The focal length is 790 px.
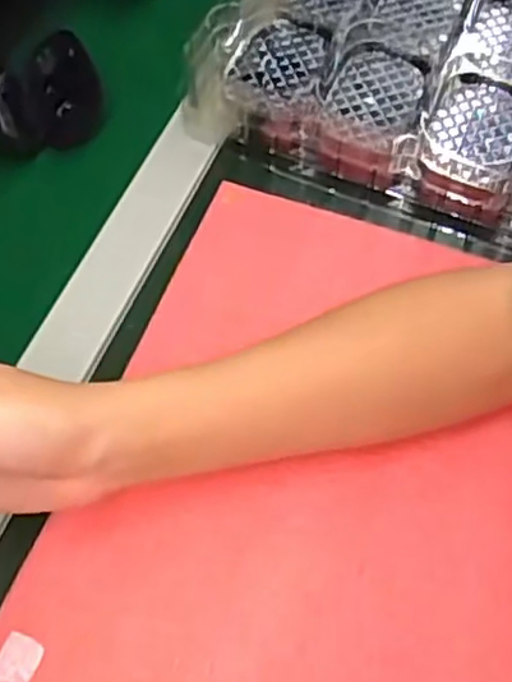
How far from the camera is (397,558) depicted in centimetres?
41.1

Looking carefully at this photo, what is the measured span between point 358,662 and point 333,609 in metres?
0.027

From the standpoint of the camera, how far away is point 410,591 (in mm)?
403

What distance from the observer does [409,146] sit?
49.7cm

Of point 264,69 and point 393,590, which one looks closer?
point 393,590

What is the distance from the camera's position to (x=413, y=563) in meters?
0.409

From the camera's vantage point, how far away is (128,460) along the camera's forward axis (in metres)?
0.369

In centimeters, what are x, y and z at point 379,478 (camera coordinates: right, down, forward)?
(6.9, 7.5, 42.9)

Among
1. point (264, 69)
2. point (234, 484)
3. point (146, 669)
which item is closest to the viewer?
point (146, 669)

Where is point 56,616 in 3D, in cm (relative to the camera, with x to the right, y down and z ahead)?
(-9.6, 13.4, 39.7)

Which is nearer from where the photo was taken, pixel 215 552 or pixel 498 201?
pixel 215 552

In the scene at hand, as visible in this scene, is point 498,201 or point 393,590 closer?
point 393,590

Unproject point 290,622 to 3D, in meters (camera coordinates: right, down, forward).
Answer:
(0.018, 0.141, 0.399)

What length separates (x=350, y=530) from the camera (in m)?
0.419

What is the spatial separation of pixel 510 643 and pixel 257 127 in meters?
0.347

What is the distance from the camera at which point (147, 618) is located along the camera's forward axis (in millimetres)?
397

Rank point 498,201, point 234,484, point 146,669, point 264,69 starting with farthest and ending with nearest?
1. point 264,69
2. point 498,201
3. point 234,484
4. point 146,669

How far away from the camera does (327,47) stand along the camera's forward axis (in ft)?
1.821

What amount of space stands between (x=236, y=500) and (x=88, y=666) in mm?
105

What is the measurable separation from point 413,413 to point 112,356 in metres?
0.186

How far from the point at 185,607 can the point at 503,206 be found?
30.4cm

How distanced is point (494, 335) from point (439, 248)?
12.2 cm

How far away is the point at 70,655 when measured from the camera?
1.276 ft
